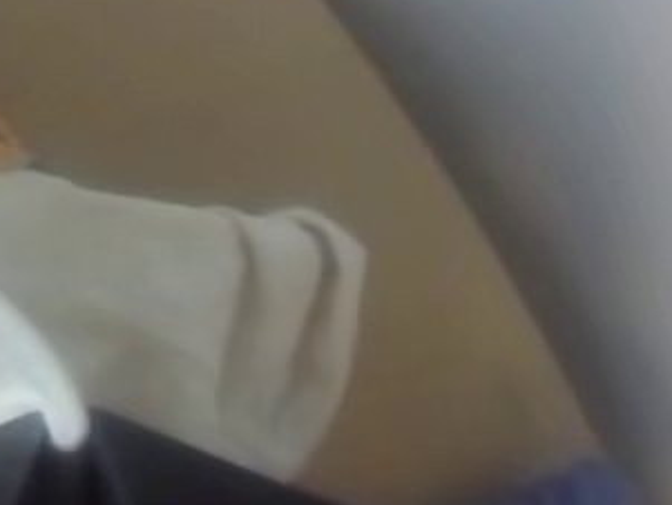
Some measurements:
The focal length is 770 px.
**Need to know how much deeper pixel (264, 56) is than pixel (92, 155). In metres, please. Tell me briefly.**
Estimated 0.060 m.

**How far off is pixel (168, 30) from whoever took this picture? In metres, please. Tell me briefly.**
Roughly 0.296 m.

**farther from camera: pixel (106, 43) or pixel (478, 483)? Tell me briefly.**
Pixel (478, 483) is farther.

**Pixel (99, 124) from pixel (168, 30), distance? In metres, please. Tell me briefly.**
Around 0.055 m, point to point.

